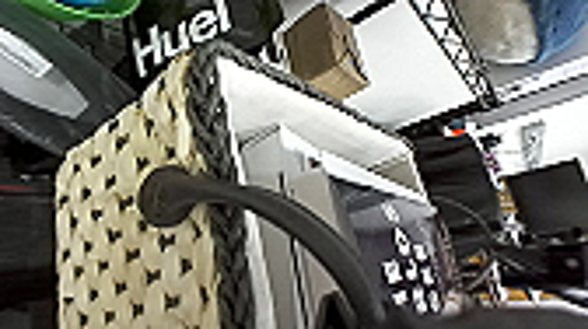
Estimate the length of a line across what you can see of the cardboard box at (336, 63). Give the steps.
Real size ~ 19.6 cm
Edge pixels: (295, 22), (360, 87)
Size in pixels = sqrt((360 - 295)**2 + (87 - 22)**2) = 92 px
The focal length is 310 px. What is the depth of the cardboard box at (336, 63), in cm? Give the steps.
Depth = focal length * real size / size in pixels = 310 * 19.6 / 92 = 66.0 cm
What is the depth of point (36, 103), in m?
0.363
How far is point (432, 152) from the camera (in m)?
1.443
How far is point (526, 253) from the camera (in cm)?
39.8
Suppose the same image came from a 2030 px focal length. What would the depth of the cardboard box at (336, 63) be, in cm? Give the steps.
Depth = focal length * real size / size in pixels = 2030 * 19.6 / 92 = 432.5 cm
